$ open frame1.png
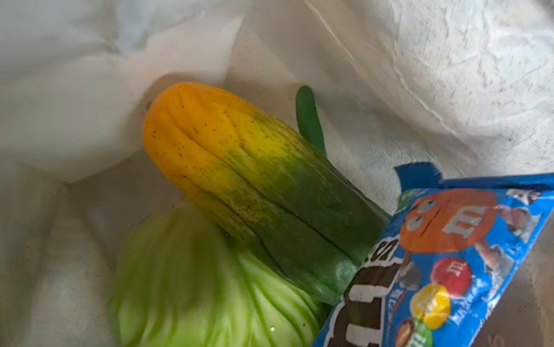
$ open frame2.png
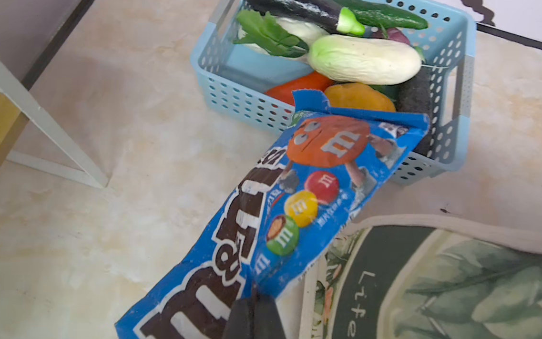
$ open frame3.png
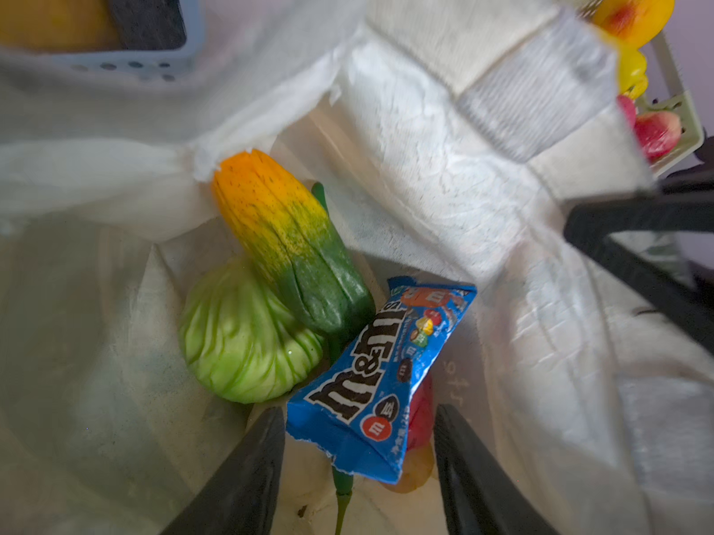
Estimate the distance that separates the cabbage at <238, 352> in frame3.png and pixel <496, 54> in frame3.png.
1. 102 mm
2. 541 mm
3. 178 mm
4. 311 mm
3

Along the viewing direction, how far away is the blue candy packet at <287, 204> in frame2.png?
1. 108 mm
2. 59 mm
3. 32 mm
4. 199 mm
1

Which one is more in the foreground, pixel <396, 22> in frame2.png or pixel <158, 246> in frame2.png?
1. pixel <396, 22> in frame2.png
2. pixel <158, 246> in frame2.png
2

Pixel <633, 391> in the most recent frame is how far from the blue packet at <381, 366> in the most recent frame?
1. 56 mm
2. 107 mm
2

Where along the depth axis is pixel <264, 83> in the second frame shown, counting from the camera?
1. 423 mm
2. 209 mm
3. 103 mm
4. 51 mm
1

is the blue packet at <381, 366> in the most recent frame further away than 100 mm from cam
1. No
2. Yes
2

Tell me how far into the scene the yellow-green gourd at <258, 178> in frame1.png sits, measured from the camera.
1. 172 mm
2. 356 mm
1

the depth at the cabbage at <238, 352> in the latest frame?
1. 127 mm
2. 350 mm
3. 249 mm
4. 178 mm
4

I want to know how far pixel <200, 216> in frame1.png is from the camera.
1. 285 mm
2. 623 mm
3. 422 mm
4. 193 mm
4

